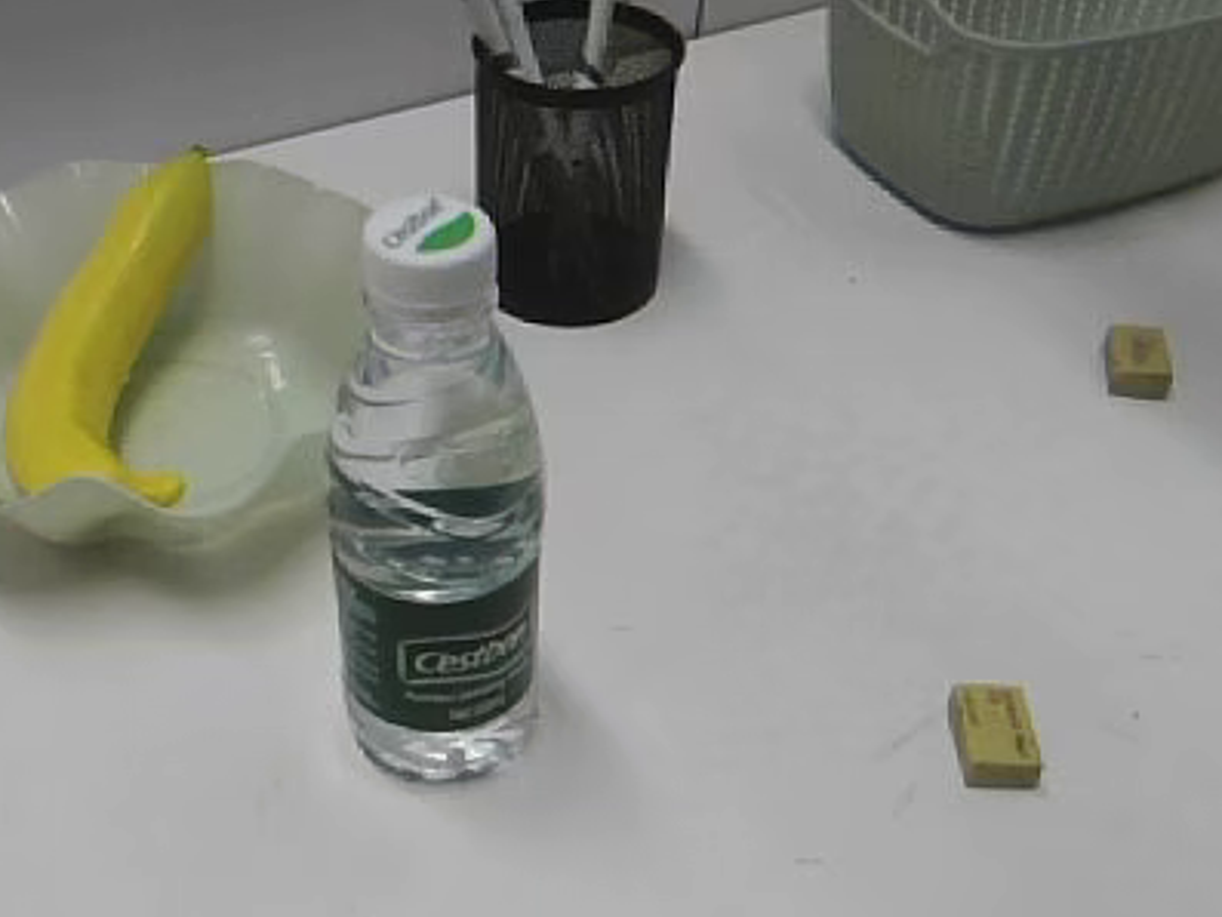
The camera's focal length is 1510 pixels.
For my lab report, what is the width of the bottle seen at (432, 438)?
Answer: 0.054 meters
For my lab report, what is the width of the small yellow eraser seen at (995, 730)?
Answer: 0.024 meters
How far apart are the bottle seen at (432, 438) and the small yellow eraser seen at (995, 730) in real space, point to point?
Answer: 0.205 meters
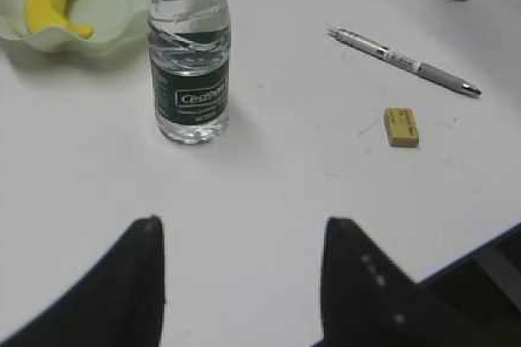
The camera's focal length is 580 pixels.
For my lab report, what is the width of the yellow eraser seen at (401, 130)?
Answer: 0.024 meters
How far apart are the yellow eraser seen at (401, 130) and the bottle seen at (188, 19) in real space, point to point?
Answer: 0.203 meters
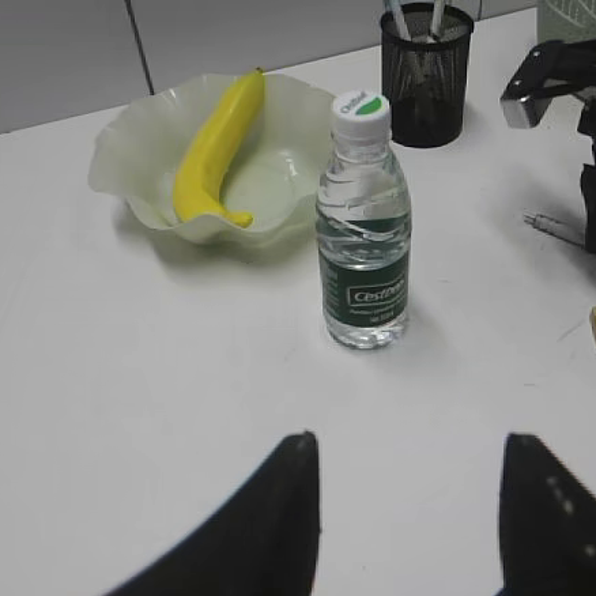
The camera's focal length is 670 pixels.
For my lab report, what is the width of the cap seen at (361, 112)?
Answer: 0.030 meters
How far apart are the bottle seen at (363, 204) and the banana seen at (212, 149) in real space, point to point?
Answer: 0.241 meters
